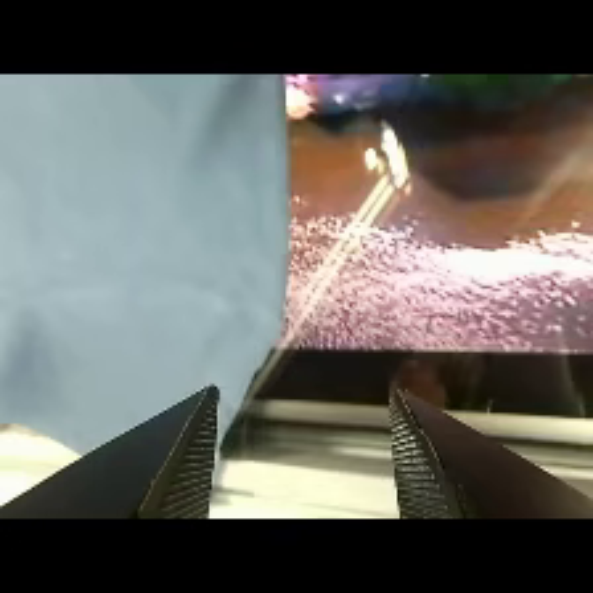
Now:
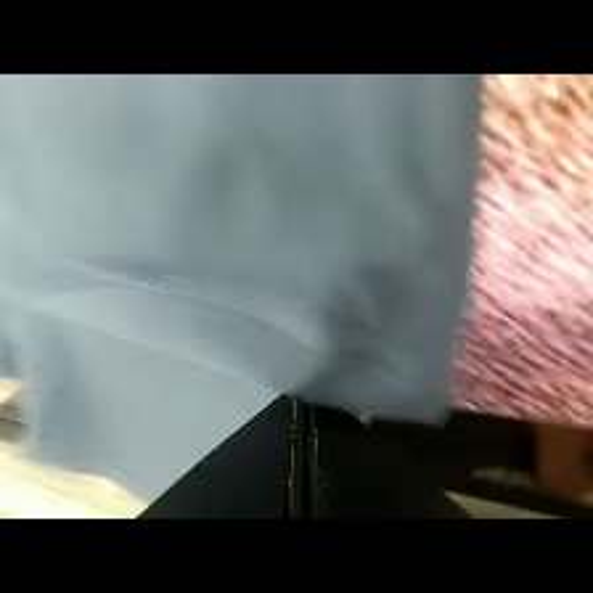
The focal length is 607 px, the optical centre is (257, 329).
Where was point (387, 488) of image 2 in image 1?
on the gripper
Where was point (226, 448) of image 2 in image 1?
on the gripper
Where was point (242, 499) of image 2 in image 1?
on the gripper
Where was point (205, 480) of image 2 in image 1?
on the gripper
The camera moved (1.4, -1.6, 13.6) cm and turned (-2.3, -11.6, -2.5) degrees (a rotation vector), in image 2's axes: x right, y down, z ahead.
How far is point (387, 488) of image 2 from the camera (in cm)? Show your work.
In image 1: it moves with the camera, so can't triangulate
Estimated depth ≈ 11.3 cm
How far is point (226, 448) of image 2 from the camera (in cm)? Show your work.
In image 1: it moves with the camera, so can't triangulate
Estimated depth ≈ 13.0 cm
